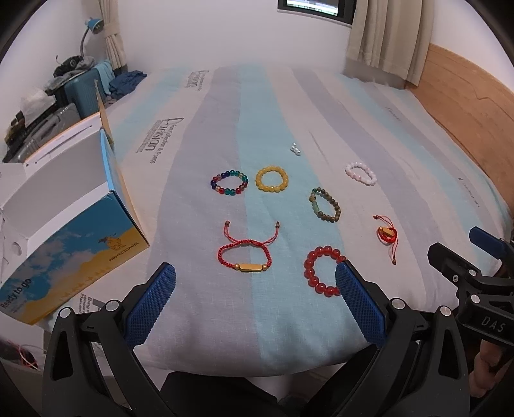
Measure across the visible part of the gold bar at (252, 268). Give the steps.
True span ≈ 3.0 cm
Endpoints: (239, 268), (262, 268)
Span in the image = 262 - 239 = 23 px
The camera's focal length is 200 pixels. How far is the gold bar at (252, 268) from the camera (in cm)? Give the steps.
Depth = focal length × true span / span in the image = 200 × 3.0 / 23 = 26.1 cm
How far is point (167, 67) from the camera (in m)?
0.903
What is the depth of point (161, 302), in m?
0.087
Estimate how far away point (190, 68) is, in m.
0.918
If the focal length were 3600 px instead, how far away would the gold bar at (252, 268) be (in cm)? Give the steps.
Depth = focal length × true span / span in the image = 3600 × 3.0 / 23 = 469.6 cm
